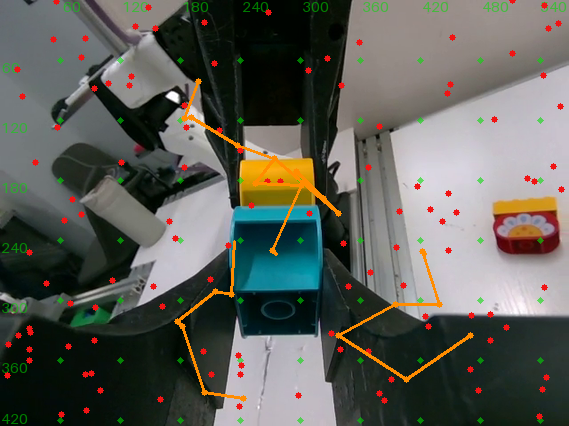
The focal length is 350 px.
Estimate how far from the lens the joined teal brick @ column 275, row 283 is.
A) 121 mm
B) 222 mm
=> A) 121 mm
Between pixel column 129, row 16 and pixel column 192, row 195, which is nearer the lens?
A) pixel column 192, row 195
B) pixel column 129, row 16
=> B) pixel column 129, row 16
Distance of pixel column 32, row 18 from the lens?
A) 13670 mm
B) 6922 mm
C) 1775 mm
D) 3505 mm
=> C) 1775 mm
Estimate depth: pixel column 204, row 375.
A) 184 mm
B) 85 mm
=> B) 85 mm
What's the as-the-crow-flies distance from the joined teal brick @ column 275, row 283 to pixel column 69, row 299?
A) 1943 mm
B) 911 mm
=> B) 911 mm
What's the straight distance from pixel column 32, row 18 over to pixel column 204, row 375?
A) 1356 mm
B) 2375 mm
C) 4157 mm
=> B) 2375 mm
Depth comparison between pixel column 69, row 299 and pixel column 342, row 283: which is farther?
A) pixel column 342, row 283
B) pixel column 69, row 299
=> B) pixel column 69, row 299
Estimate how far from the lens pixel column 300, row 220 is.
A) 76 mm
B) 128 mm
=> B) 128 mm
